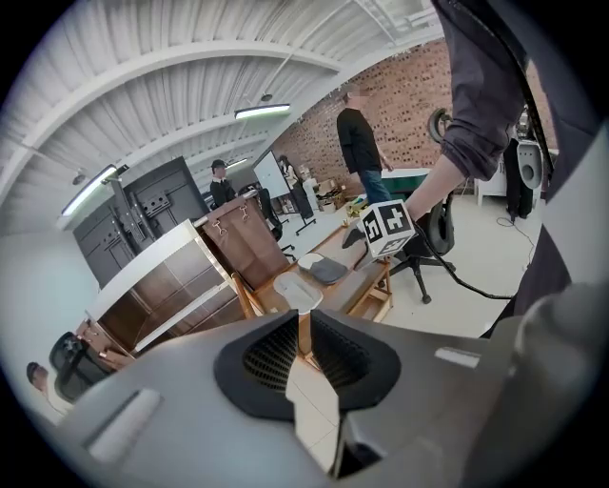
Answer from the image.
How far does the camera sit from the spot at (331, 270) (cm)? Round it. The spot at (331, 270) sits about 53 centimetres away.
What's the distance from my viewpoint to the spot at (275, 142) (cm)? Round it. That's 407 centimetres.
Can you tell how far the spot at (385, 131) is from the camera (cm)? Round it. Approximately 202 centimetres.
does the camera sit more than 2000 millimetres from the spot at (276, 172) yes
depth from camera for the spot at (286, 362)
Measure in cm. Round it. Depth: 9 centimetres.
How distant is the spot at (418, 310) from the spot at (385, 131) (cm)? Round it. Roughly 286 centimetres.
